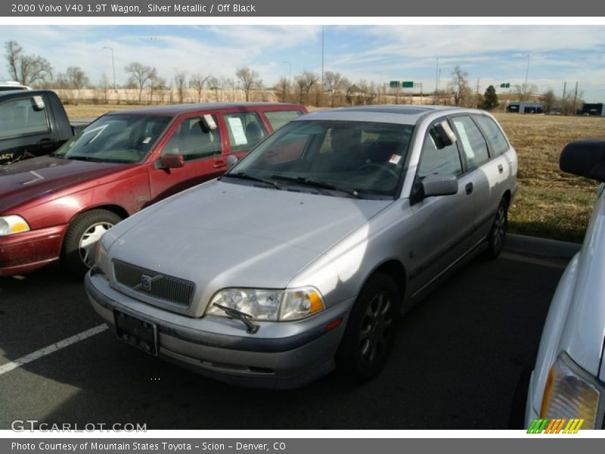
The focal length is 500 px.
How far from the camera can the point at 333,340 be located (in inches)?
104

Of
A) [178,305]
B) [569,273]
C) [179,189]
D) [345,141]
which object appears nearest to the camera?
[569,273]

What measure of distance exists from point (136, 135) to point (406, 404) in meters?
3.98

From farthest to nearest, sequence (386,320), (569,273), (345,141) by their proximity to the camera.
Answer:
(345,141)
(386,320)
(569,273)

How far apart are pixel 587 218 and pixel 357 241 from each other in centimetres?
469

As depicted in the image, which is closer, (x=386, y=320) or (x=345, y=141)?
(x=386, y=320)

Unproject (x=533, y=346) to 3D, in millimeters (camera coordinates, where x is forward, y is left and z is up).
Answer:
(3539, -1637, -844)

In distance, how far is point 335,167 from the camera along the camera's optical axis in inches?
147

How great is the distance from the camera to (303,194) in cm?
347

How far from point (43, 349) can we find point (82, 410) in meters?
0.91

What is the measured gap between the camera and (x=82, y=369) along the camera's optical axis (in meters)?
3.17

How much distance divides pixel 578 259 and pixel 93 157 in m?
4.59

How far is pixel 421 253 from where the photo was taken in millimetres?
3447

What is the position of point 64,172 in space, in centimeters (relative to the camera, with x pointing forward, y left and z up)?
(468, 223, 51)

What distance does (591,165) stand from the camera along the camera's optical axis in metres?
2.58

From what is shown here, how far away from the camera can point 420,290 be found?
3.59 meters

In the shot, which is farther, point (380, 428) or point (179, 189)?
point (179, 189)

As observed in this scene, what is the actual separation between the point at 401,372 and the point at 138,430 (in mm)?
1601

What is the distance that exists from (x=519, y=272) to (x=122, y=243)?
3.77 metres

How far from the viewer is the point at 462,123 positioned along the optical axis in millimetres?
4551

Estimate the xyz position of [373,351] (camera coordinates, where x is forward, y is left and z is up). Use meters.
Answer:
(3.05, -0.44, -0.76)

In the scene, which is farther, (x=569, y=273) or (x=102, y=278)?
(x=102, y=278)

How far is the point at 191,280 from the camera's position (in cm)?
258
